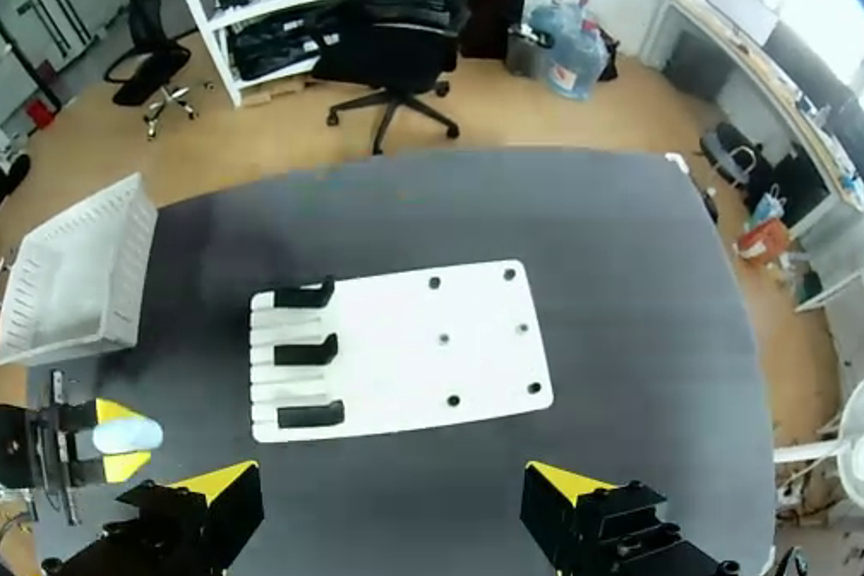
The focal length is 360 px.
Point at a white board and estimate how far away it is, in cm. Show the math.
Location: (438, 345)
Opposite edges: (251, 372), (539, 334)
Size in the image = sqrt((539 - 251)^2 + (372 - 334)^2) = 290 px
Actual size ≈ 29.6 cm
Distance = focal length * actual size / size in the image = 360 * 29.6 / 290 = 36.7 cm
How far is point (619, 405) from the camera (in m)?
0.333
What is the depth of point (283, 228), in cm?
41.0
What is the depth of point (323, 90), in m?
1.544
